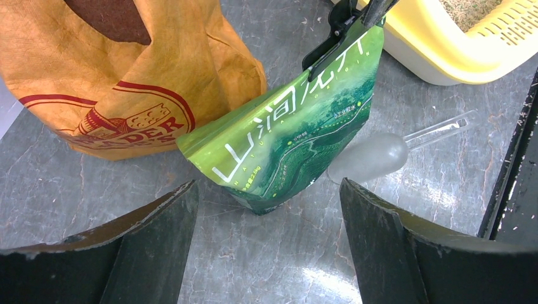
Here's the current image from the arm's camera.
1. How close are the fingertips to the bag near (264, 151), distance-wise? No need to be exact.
104 millimeters
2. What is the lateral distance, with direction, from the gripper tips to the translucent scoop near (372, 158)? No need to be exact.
Right by 144 millimeters
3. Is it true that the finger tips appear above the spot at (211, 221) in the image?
Yes
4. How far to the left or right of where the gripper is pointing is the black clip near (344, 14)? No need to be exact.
Right by 60 millimeters
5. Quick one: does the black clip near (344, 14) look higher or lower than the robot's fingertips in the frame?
Higher
